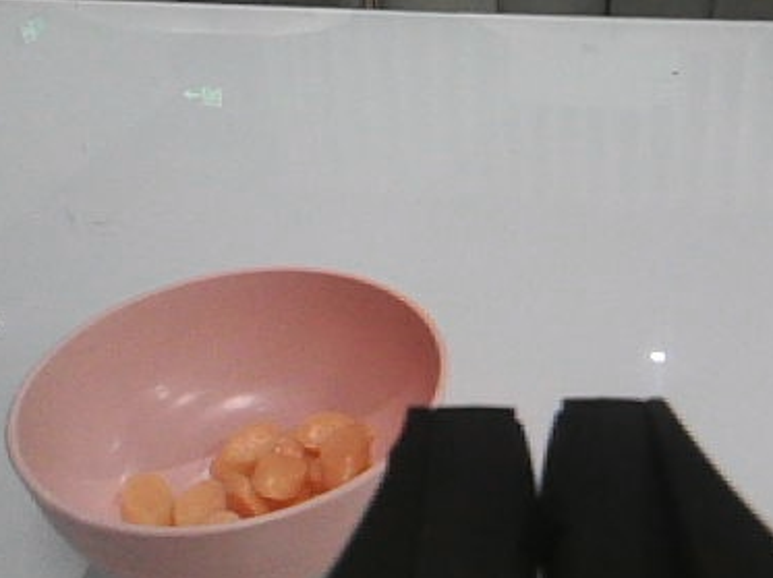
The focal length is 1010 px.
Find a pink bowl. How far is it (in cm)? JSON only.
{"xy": [199, 359], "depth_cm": 38.1}
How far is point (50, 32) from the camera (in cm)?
83.4
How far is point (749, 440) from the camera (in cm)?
38.3
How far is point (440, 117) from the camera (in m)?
0.67
